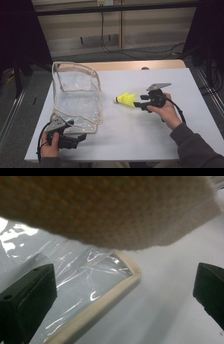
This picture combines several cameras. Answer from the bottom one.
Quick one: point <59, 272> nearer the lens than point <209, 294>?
No

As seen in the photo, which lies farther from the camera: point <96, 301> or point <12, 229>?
Point <12, 229> lies farther out.

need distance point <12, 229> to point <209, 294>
roughly 20.7 centimeters

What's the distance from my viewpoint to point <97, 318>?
I'd say 13.4 centimeters.

